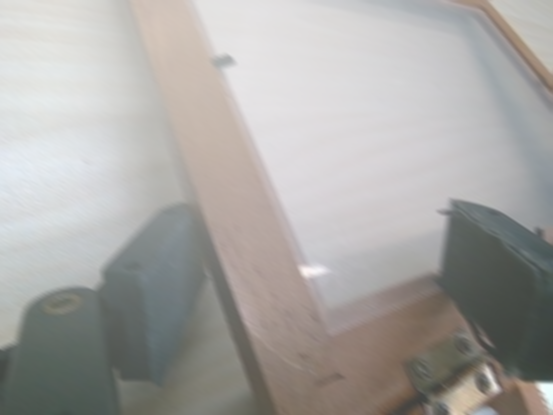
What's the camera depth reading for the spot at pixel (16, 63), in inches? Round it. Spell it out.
four inches
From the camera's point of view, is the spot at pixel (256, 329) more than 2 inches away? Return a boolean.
true
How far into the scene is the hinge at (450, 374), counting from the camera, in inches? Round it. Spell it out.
three inches
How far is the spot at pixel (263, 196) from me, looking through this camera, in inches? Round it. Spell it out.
three inches
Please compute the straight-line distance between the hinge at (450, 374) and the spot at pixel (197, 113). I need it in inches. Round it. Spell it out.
three inches
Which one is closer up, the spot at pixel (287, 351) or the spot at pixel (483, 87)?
the spot at pixel (287, 351)
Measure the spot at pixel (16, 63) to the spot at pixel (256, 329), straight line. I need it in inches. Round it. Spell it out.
four inches
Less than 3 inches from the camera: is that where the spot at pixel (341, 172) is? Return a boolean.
false
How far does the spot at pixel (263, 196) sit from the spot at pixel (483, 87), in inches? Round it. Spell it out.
nine inches
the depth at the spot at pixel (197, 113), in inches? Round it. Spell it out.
three inches
